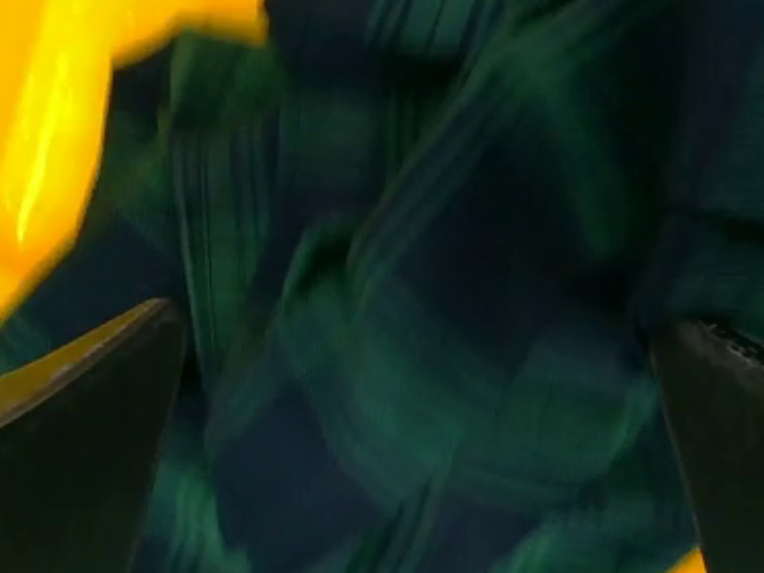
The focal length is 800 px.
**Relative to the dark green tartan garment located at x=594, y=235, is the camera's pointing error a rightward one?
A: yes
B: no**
B: no

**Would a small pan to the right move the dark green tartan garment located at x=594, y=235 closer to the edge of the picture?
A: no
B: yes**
A: no

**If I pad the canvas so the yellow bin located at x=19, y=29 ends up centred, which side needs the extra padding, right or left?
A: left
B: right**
A: left

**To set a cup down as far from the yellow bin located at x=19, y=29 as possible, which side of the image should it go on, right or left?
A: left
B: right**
B: right

